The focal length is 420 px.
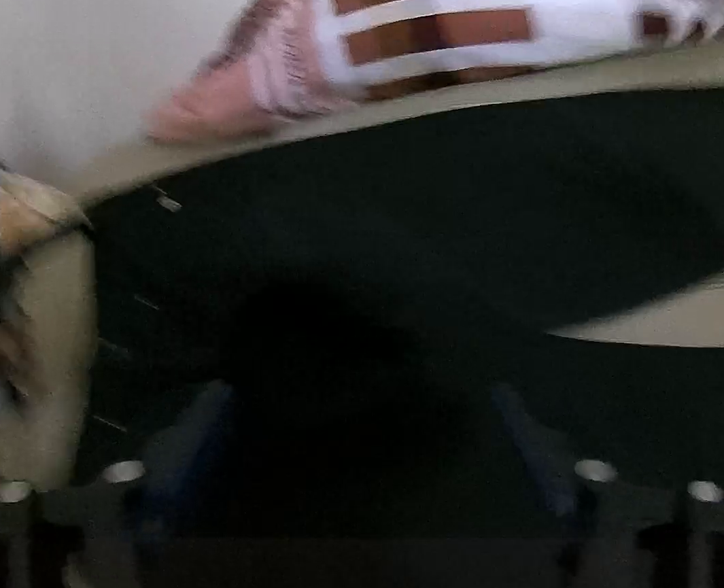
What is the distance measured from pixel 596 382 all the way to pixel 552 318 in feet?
0.17

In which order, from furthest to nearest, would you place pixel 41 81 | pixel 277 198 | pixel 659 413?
pixel 41 81, pixel 277 198, pixel 659 413

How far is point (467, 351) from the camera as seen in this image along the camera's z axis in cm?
23.6

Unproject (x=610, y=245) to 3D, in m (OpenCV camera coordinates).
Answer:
(0.164, -0.031, 0.240)

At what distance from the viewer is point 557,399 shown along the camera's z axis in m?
0.20

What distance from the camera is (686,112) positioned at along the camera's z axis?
262mm

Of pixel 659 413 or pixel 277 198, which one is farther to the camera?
pixel 277 198

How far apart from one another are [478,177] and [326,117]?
17.4 cm

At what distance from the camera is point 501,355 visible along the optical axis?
0.23 metres

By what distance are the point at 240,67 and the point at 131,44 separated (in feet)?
1.04

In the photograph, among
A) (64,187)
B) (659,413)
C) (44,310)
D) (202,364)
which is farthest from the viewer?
(64,187)

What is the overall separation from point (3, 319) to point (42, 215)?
47.7cm

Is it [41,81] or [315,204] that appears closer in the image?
[315,204]

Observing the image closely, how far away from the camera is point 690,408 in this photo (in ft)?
0.57

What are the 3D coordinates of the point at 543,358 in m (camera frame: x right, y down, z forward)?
(0.104, 0.038, 0.223)

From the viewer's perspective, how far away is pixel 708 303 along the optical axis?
0.650 ft

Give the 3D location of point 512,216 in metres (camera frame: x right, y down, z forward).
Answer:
(0.105, -0.053, 0.275)

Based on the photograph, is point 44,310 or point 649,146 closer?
point 649,146

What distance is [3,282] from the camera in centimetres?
22.5

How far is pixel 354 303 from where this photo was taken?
288 millimetres

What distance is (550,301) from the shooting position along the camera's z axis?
0.24 m

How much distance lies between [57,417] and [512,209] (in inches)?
18.68

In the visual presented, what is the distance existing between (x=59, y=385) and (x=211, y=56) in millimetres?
518
